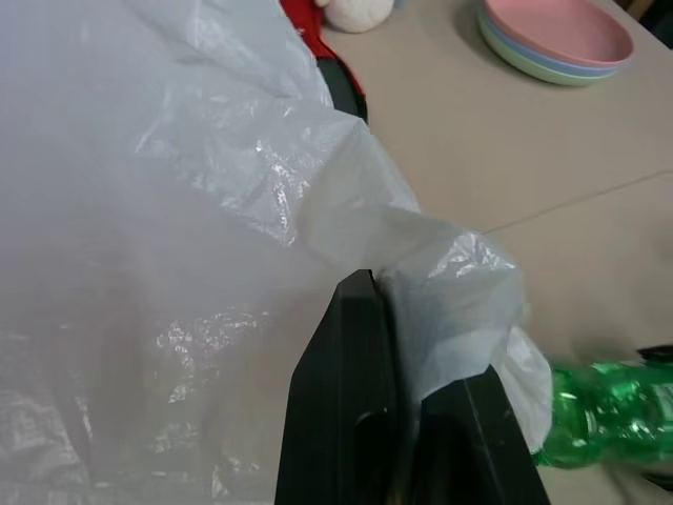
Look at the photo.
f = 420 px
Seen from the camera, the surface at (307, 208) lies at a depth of 4.6 inches.
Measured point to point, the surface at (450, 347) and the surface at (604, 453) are 9.8 inches apart.
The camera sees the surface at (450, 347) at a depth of 2.5 inches.
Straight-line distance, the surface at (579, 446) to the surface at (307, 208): 9.0 inches.
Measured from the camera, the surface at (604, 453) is 9.5 inches away.
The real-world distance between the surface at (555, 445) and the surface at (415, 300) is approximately 8.8 inches.
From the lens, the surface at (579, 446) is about 9.3 inches away.
